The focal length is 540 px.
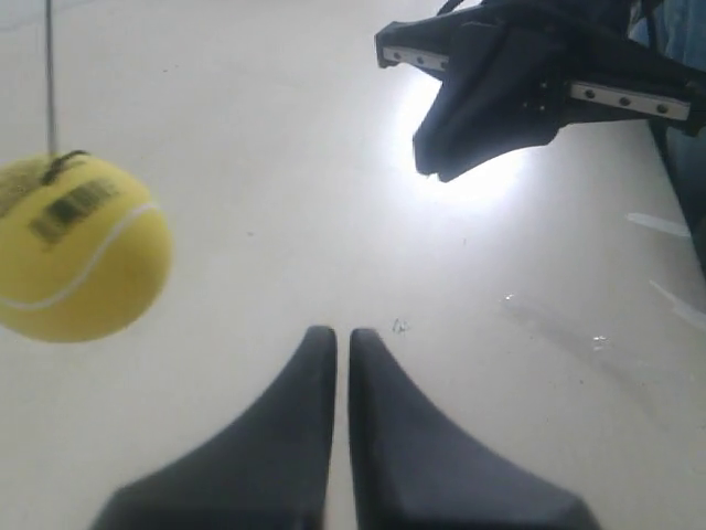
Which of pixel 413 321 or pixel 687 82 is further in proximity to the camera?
pixel 413 321

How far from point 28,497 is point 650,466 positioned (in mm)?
303

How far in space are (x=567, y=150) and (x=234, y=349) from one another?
1.353 ft

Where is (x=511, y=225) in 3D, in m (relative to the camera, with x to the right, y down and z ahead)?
(0.130, -0.012, 0.442)

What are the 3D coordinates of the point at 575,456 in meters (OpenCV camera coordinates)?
(0.119, 0.114, 0.290)

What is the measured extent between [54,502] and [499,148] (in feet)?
0.794

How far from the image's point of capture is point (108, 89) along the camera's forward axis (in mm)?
512

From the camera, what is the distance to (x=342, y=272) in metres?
0.369

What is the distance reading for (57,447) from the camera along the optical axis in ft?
0.827

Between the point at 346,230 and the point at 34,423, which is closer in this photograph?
the point at 34,423

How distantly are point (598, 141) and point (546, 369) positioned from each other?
347mm

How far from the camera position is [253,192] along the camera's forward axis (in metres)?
0.424

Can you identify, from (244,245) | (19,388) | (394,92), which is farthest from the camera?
(394,92)

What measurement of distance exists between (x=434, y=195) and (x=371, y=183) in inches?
2.13

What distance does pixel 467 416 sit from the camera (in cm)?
29.8

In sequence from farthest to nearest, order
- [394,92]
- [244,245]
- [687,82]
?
[394,92] → [244,245] → [687,82]

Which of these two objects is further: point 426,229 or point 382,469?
point 426,229

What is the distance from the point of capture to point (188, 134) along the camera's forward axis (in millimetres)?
475

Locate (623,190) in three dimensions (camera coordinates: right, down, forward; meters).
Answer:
(0.256, -0.047, 0.514)

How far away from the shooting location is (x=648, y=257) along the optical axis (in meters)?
0.438

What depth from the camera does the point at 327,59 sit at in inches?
25.55

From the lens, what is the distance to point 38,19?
0.609 meters

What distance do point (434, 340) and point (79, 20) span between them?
55.6cm
